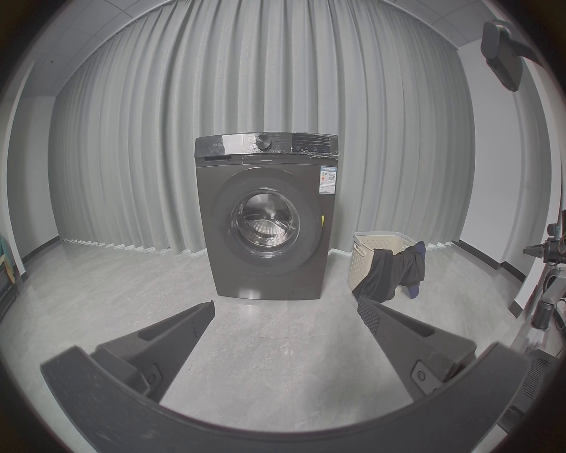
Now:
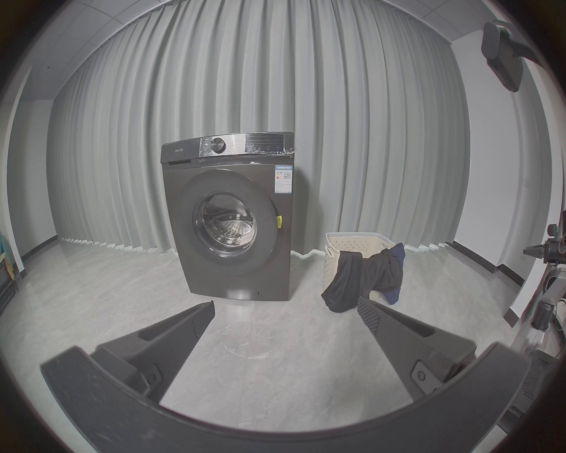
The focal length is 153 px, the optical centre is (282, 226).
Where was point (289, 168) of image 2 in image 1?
[334, 170]
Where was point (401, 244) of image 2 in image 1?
[422, 242]
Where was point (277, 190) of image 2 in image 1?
[321, 191]
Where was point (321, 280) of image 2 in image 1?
[346, 277]
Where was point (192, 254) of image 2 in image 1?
[224, 255]
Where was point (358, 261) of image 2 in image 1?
[389, 258]
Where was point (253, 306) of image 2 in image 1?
[286, 305]
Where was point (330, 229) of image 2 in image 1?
[350, 228]
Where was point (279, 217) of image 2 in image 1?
[322, 217]
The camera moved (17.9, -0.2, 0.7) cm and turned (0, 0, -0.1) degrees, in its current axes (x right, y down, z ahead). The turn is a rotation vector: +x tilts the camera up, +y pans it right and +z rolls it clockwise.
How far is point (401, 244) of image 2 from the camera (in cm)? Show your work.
Same point in image 1: (422, 242)
Lens distortion: too large to triangulate
Depth ≈ 67.6 cm
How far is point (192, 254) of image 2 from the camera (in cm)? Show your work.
Same point in image 1: (224, 255)
Lens distortion: too large to triangulate
Depth ≈ 70.2 cm
